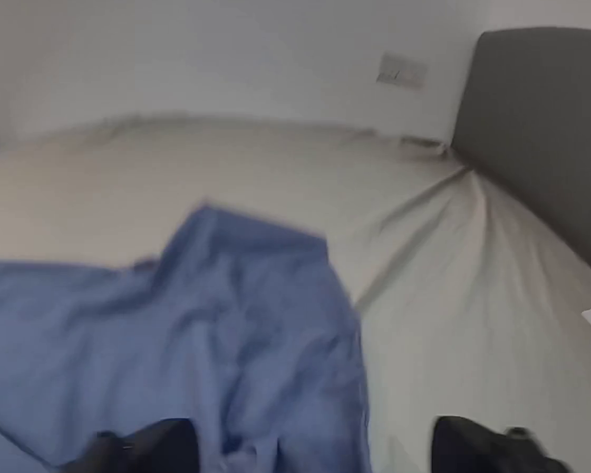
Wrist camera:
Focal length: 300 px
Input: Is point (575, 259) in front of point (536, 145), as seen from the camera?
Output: yes
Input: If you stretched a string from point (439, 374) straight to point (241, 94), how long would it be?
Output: ~109.3 centimetres
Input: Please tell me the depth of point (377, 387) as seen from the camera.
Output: ~19.3 centimetres
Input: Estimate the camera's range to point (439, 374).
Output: ~20.3 centimetres
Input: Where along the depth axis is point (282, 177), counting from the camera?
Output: ~53.7 centimetres
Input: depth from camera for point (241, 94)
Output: ~103.2 centimetres
